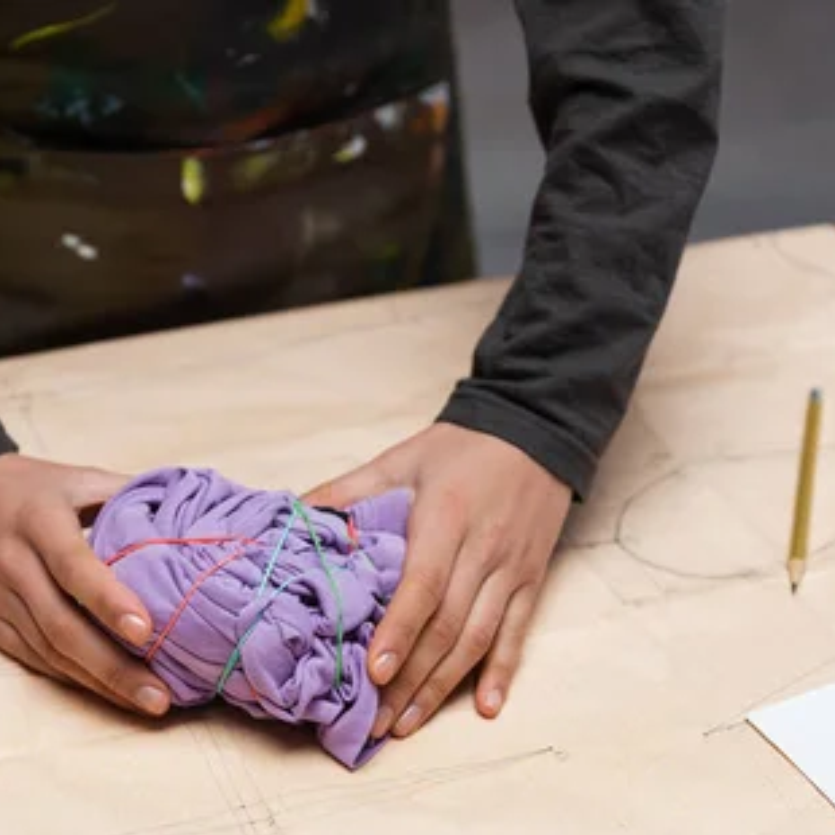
* **camera proximity the spot at (340, 273) vs the purple fabric bundle:** the purple fabric bundle
* **range the purple fabric bundle located at (259, 596) to the spot at (822, 313):** 57 cm
* **the yellow pencil depth value:** 161 cm
* **Euclidean the spot at (405, 769)–the yellow pencil located at (806, 491):** 32 cm
* **sensor-to-spot at (822, 313) distance:** 185 cm
